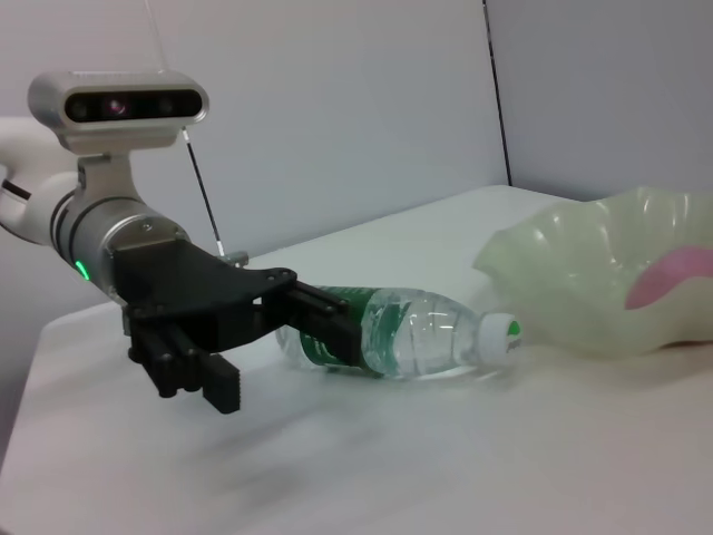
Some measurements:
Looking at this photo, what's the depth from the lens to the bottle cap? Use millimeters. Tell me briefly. Around 415 millimeters.
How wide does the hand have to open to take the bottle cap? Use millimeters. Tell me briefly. About 28 millimeters across.
